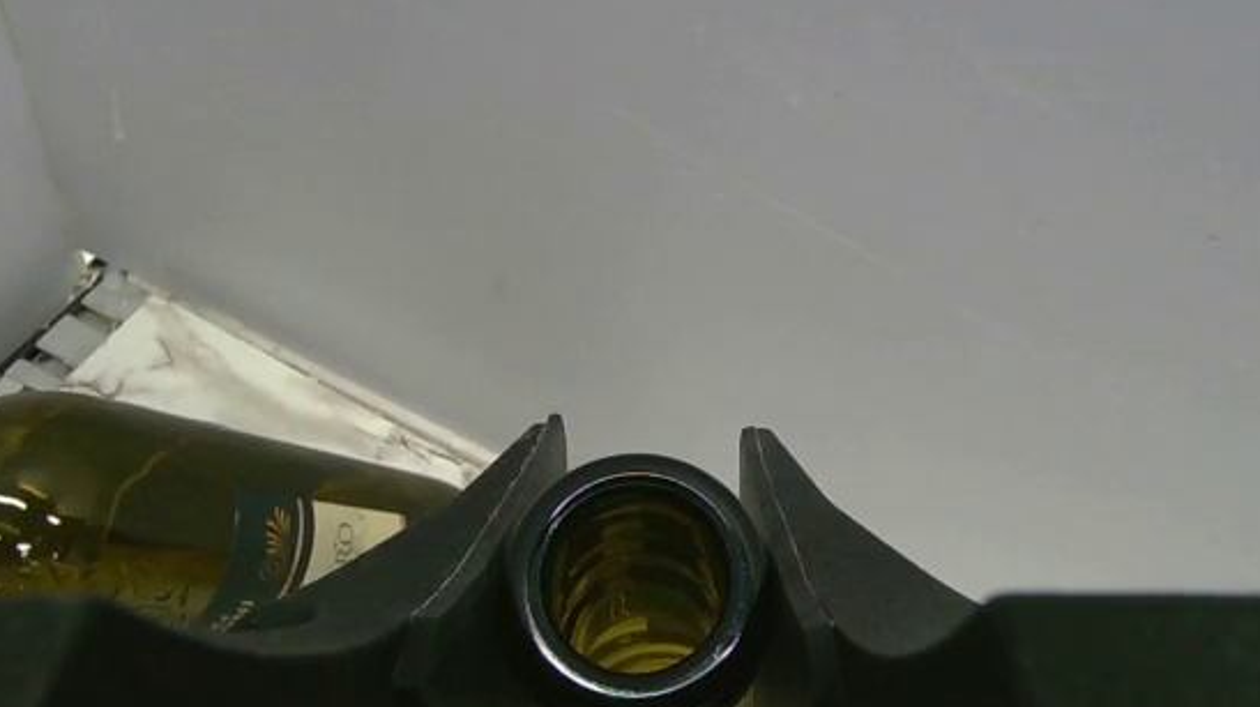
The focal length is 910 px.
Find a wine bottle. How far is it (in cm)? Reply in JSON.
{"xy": [636, 558], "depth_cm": 13.1}
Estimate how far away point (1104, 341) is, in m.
0.289
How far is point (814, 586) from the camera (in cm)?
8.4
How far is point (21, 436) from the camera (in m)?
0.232
